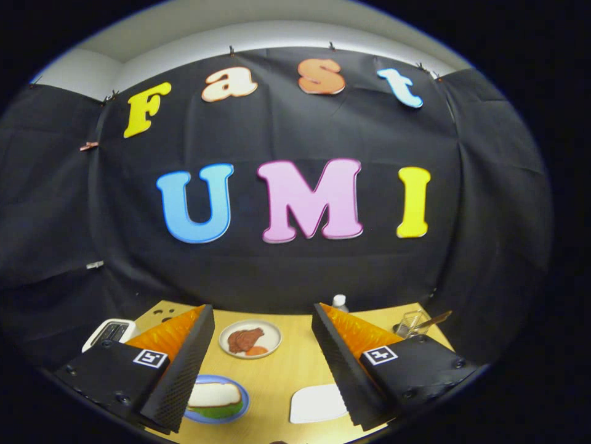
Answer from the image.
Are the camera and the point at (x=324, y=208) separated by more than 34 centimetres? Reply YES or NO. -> YES.
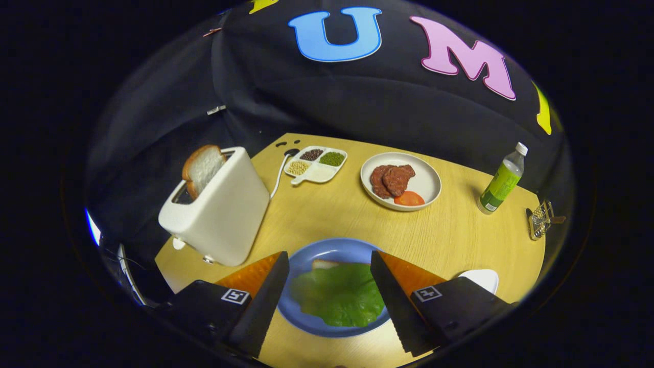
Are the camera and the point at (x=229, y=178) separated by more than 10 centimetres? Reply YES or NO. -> YES.
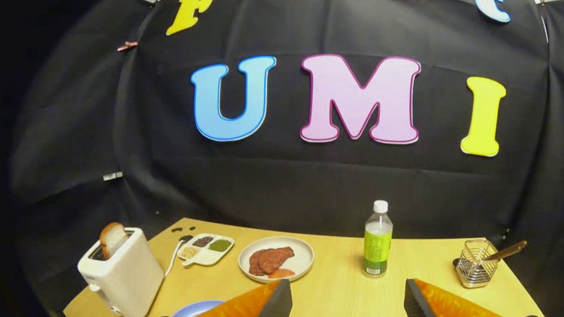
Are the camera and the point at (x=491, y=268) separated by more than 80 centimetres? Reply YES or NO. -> NO.
